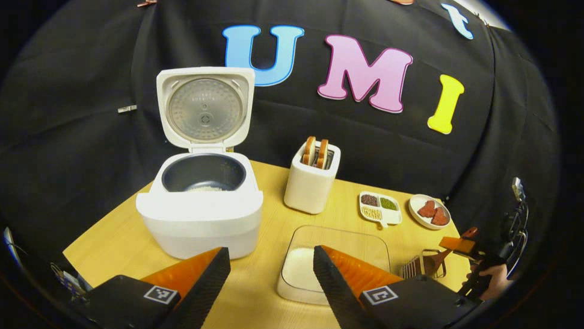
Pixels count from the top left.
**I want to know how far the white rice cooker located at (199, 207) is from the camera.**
The white rice cooker located at (199, 207) sits about 26.2 cm away.

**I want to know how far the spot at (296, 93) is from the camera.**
The spot at (296, 93) sits about 68.8 cm away.

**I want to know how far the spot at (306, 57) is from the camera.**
The spot at (306, 57) sits about 61.1 cm away.

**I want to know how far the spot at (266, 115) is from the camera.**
The spot at (266, 115) sits about 74.3 cm away.

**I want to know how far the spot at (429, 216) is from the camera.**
The spot at (429, 216) sits about 56.2 cm away.

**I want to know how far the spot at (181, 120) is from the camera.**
The spot at (181, 120) sits about 42.8 cm away.

